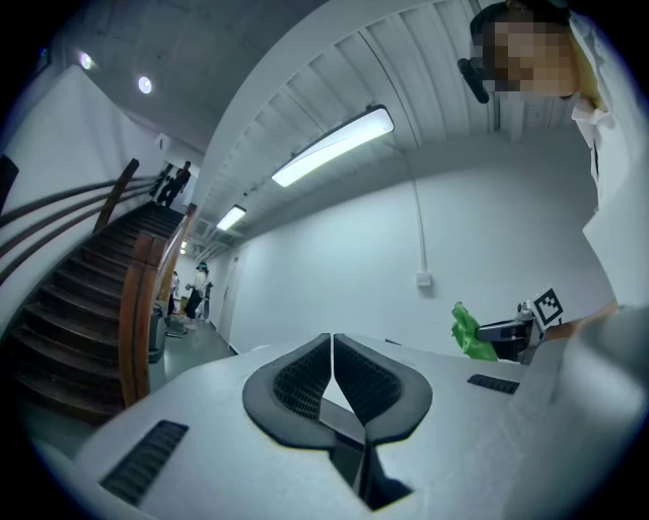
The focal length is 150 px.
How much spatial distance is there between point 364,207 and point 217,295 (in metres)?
4.057

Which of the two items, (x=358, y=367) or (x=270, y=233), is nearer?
(x=358, y=367)

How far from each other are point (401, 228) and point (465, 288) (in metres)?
0.613

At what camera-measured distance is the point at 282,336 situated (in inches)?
59.61

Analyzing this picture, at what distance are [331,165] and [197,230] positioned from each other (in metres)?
3.547

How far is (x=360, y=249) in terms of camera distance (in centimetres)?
126.0

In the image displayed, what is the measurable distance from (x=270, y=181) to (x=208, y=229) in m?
2.249

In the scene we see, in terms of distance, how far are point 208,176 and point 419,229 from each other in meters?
2.350

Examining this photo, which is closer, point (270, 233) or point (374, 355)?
point (374, 355)

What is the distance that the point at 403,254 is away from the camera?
3.359ft

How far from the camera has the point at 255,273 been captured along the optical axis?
2.321 metres

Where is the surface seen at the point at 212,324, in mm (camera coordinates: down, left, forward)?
(1646, 2918, 3173)

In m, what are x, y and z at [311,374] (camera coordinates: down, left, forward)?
(0.068, 0.010, 0.078)

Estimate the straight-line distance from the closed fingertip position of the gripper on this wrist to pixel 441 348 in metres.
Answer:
0.986

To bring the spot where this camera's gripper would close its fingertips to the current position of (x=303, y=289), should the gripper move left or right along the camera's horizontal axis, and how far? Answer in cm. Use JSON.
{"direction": "left", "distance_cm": 25.3}

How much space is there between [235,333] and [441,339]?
280.4 cm

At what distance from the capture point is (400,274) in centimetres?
99.6

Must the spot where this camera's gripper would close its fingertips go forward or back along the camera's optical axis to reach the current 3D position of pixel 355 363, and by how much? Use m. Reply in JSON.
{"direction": "back", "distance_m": 0.031}

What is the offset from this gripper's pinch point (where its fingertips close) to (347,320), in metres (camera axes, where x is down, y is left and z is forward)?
(0.419, -0.142, 1.025)

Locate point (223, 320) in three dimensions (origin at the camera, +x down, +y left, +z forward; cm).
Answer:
(127.6, 217.9, 272.5)

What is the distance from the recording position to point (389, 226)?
1147mm

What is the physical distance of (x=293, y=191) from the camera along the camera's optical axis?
79.84 inches

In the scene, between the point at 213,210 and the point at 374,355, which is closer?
the point at 374,355

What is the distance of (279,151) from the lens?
4.673ft

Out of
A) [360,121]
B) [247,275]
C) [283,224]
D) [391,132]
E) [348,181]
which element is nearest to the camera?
[360,121]

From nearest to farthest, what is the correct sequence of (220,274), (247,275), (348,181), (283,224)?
(348,181) < (283,224) < (247,275) < (220,274)

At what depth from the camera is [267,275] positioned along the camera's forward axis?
6.744ft
